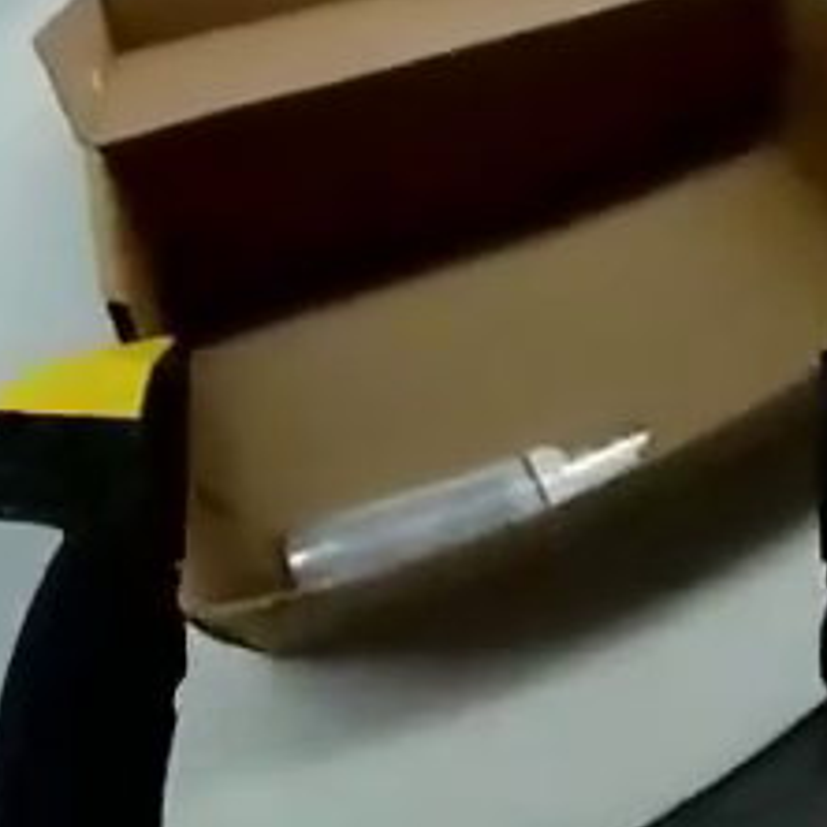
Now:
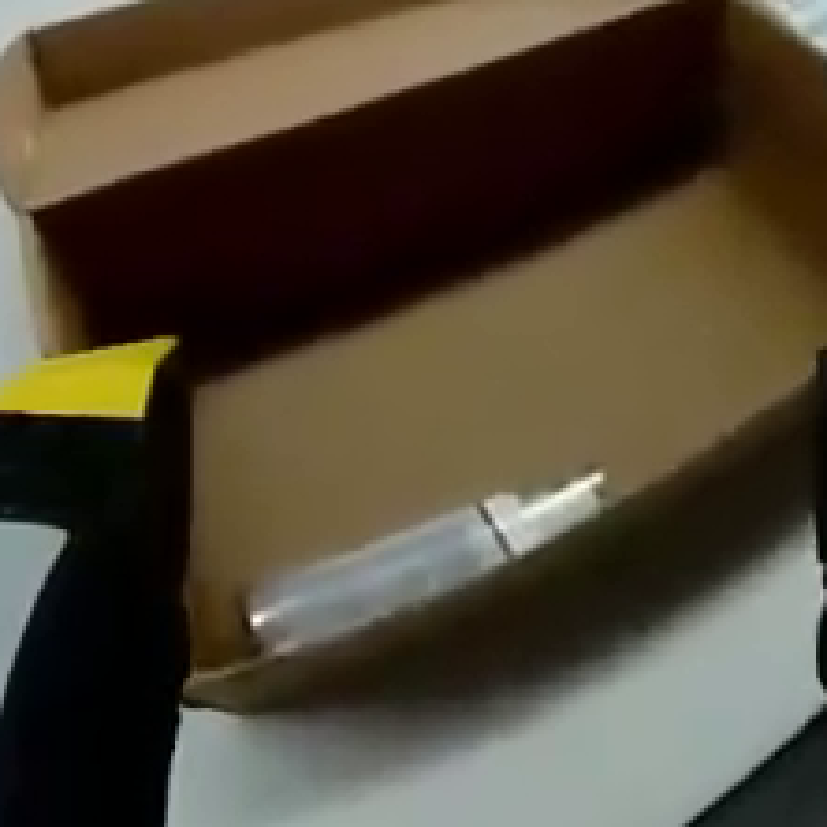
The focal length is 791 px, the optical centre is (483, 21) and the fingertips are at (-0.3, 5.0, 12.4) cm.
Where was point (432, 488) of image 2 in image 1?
[479, 437]
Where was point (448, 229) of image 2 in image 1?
[508, 186]
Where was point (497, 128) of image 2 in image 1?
[561, 88]
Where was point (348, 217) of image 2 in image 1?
[411, 169]
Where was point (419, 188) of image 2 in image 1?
[481, 143]
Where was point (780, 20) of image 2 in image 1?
out of view
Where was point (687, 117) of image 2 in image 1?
[746, 89]
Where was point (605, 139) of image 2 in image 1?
[665, 107]
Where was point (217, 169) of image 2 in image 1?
[284, 114]
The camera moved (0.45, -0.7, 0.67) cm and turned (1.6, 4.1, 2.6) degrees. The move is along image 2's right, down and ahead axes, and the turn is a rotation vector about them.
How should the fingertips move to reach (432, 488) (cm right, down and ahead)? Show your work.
In image 1: (479, 437)
Lens distortion: too large to triangulate
Depth by eye ≈ 23.3 cm
Right of the camera ≈ -1.7 cm
Down from the camera ≈ 15.8 cm
Offset = (right, down, depth) − fingertips = (-1.7, 15.8, 23.3) − (-0.3, 5.0, 12.4) = (-1.4, 10.8, 10.9) cm
Between the fingers? no
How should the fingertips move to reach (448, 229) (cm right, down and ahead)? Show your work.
In image 1: (508, 186)
Lens distortion: too large to triangulate
Depth by eye ≈ 31.3 cm
Right of the camera ≈ -1.4 cm
Down from the camera ≈ 8.4 cm
Offset = (right, down, depth) − fingertips = (-1.4, 8.4, 31.3) − (-0.3, 5.0, 12.4) = (-1.1, 3.4, 18.9) cm
Between the fingers? no
